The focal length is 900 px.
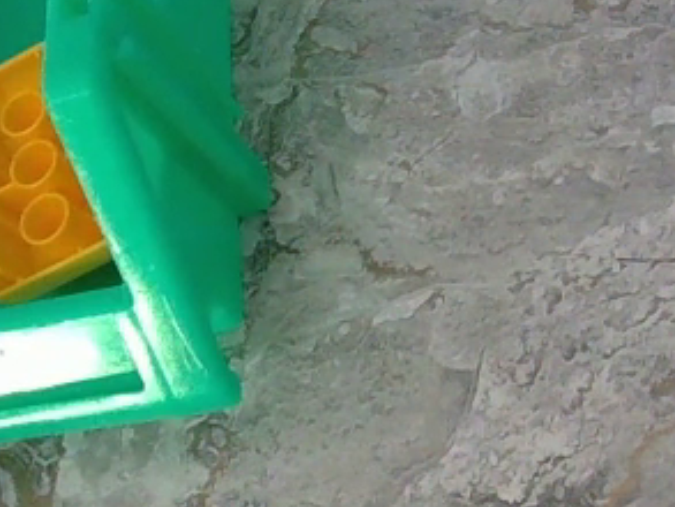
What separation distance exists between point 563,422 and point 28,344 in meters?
0.105

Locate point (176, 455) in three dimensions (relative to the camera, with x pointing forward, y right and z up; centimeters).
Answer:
(20.3, -3.6, -4.5)

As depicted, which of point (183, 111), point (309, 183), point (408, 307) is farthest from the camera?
point (309, 183)

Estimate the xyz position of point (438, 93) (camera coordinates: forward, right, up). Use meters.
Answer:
(0.213, 0.024, 0.038)

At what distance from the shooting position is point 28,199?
8.50 inches

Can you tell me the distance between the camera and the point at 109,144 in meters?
0.151

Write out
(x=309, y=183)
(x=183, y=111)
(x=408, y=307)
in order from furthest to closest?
(x=309, y=183), (x=408, y=307), (x=183, y=111)

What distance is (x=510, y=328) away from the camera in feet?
0.609

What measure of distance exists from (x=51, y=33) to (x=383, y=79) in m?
0.090

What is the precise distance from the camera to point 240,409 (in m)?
0.201

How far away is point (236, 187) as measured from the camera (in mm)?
199

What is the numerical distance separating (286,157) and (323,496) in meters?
0.083

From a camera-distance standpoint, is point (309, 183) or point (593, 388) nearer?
point (593, 388)

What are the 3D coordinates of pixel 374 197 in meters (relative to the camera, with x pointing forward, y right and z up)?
(0.209, 0.009, 0.013)

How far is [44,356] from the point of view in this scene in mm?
176

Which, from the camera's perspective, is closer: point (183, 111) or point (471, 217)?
point (183, 111)

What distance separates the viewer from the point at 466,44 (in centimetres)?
21.5

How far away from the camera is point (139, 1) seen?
16.1 centimetres

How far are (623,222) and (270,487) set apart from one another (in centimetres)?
9.3

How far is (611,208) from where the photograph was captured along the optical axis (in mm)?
187

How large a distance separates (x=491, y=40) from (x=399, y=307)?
0.225ft

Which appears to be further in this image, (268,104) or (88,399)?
(268,104)

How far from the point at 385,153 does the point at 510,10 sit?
4.6cm
